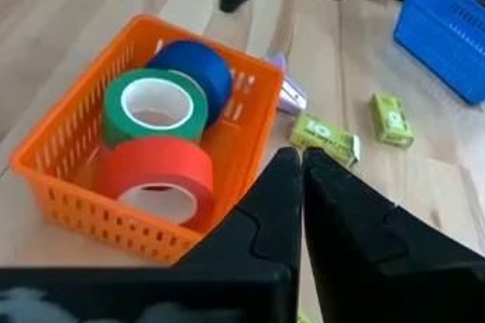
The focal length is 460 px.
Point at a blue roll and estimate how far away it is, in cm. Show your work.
Location: (186, 57)
Opposite edges: (166, 45), (226, 102)
Apparent size = √((226 − 166)² + (102 − 45)²) = 83 px
Actual size ≈ 5.4 cm
Depth = focal length × actual size ÷ apparent size = 460 × 5.4 ÷ 83 = 29.9 cm
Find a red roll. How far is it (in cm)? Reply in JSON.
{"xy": [154, 172], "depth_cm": 22.5}
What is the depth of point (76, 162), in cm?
27.2
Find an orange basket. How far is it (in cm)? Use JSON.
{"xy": [54, 155], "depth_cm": 24.3}
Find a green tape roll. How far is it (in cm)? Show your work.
Location: (154, 102)
Opposite edges: (103, 110), (207, 103)
Apparent size = √((207 − 103)² + (110 − 103)²) = 104 px
Actual size ≈ 6.2 cm
Depth = focal length × actual size ÷ apparent size = 460 × 6.2 ÷ 104 = 27.4 cm
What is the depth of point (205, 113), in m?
0.283
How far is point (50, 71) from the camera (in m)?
0.331
